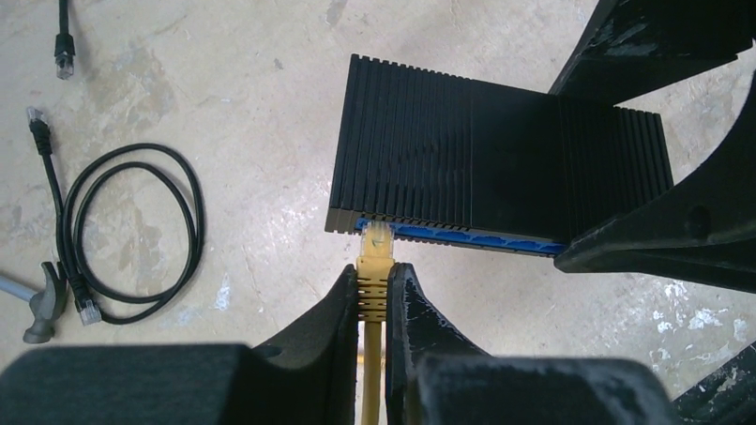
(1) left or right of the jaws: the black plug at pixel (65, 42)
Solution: Hmm, left.
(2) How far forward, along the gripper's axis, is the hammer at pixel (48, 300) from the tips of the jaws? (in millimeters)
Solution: Still 78mm.
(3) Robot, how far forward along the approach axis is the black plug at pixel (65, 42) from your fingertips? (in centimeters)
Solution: Looks like 25.4cm.
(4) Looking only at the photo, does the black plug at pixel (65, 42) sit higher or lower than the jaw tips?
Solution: In the photo, the black plug at pixel (65, 42) appears higher than the jaw tips.
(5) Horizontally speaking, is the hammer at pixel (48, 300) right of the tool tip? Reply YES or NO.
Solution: NO
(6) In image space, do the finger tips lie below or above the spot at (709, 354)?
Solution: In the 2D image, the finger tips are above the spot at (709, 354).
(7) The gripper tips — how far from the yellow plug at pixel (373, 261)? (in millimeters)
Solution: 11mm, roughly.
